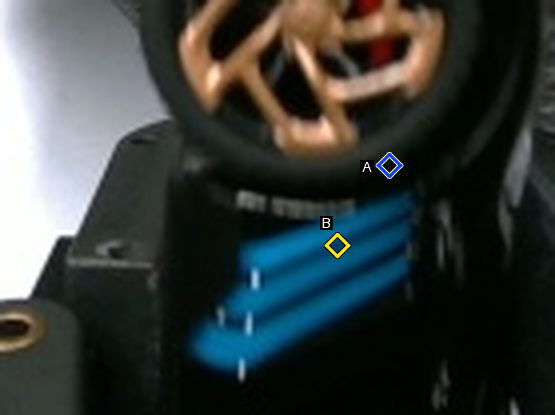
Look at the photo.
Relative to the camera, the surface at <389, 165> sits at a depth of 3 inches.
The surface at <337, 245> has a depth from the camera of 3 inches.
